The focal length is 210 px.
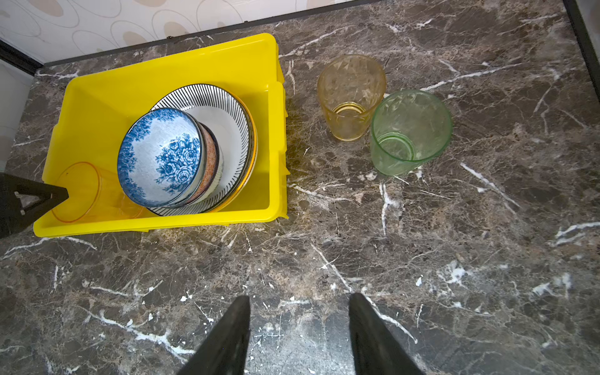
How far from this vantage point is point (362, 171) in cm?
32.6

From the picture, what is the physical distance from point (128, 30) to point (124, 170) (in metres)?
0.42

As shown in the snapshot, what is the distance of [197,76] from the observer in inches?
13.55

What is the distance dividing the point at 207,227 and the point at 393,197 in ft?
0.98

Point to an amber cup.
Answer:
(352, 94)

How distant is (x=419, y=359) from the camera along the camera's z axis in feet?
0.86

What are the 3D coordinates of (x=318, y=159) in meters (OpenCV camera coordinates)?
(0.031, -0.039, 0.344)

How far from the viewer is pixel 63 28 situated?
0.48 metres

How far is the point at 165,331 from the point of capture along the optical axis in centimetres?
33.0

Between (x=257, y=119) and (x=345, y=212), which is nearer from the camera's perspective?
(x=345, y=212)

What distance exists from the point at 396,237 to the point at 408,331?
110 mm

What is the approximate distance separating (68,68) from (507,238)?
93.5 centimetres

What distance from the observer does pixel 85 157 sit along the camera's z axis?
0.36m

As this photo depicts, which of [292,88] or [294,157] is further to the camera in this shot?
[292,88]

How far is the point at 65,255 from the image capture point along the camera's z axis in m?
0.40

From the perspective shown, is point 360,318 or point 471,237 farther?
point 471,237

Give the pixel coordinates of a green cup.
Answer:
[410, 130]

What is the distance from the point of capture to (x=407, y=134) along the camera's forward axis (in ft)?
1.03

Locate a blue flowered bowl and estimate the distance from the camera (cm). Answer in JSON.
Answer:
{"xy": [163, 155], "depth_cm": 30.0}

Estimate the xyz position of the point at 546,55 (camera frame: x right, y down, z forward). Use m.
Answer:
(0.365, -0.179, 0.311)
